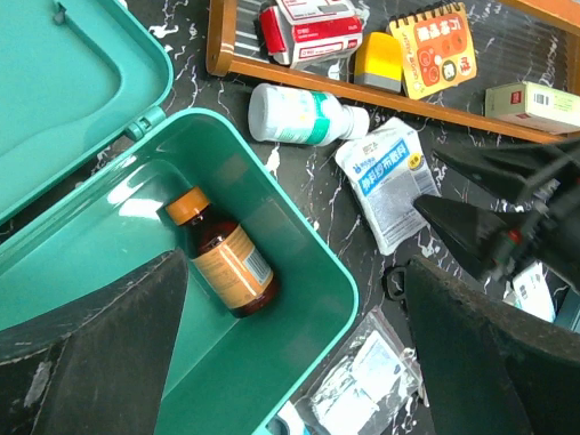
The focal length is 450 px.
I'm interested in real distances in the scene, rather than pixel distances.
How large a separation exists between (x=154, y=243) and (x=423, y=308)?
0.831 ft

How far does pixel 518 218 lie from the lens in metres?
0.359

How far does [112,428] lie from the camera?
95 millimetres

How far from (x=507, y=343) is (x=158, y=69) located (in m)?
0.219

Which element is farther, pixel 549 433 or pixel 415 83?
pixel 415 83

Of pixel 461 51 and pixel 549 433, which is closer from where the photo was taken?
pixel 549 433

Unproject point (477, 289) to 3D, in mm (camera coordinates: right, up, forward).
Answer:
(206, -79, 487)

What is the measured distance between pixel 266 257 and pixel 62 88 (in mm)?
178

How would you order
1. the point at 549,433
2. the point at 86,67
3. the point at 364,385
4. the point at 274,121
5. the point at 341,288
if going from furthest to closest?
the point at 364,385
the point at 274,121
the point at 341,288
the point at 86,67
the point at 549,433

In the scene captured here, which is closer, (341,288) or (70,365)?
(70,365)

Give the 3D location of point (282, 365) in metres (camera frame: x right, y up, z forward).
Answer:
(-0.004, -0.089, 0.272)

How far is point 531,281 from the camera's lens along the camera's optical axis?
0.515 m

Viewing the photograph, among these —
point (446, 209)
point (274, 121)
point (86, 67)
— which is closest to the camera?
point (86, 67)

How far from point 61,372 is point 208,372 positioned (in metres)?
0.267

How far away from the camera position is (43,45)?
0.238m

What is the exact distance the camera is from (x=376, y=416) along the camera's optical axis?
0.399 meters

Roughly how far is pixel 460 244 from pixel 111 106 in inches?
10.62

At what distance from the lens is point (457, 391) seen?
0.100 meters

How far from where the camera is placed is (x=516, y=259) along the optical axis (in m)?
0.324

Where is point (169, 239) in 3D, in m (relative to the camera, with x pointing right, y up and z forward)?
(-0.091, -0.016, 0.343)

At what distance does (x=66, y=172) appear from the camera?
8.34 inches

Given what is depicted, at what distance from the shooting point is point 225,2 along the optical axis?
0.328 m

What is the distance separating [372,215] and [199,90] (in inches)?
7.32
